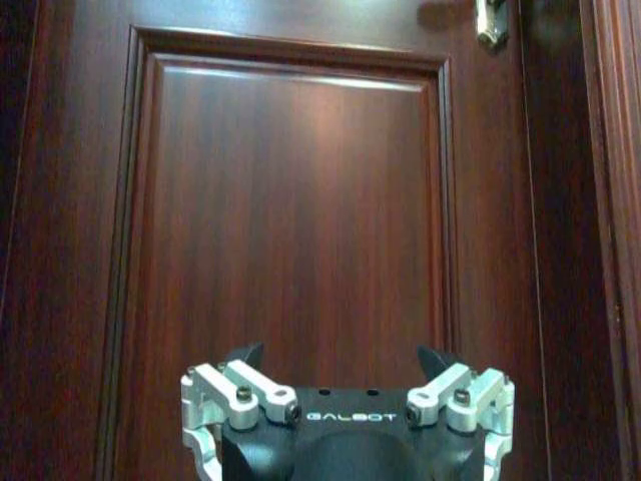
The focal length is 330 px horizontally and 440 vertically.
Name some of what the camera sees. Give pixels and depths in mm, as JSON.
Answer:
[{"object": "door panel", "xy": [300, 200], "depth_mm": 437}]

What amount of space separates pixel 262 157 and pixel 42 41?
0.991 feet

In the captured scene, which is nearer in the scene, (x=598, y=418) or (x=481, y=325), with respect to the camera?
(x=598, y=418)

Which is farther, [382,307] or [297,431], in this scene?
[382,307]

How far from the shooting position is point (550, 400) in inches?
16.54

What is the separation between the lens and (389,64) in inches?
18.71

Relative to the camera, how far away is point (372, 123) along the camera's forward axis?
463 mm

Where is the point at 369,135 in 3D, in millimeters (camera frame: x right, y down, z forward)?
(62, -116, 460)

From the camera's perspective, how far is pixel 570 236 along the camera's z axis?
1.321 feet

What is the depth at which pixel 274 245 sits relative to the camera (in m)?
0.426

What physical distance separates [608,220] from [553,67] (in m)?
0.179

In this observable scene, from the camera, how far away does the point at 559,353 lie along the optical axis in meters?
0.411

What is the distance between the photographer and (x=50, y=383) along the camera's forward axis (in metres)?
0.373

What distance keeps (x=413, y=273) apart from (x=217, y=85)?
0.328 metres

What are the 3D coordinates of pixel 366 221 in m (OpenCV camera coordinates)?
(0.056, -0.024, 0.444)

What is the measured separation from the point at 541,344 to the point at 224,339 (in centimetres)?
41.7

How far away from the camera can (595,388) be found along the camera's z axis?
365mm
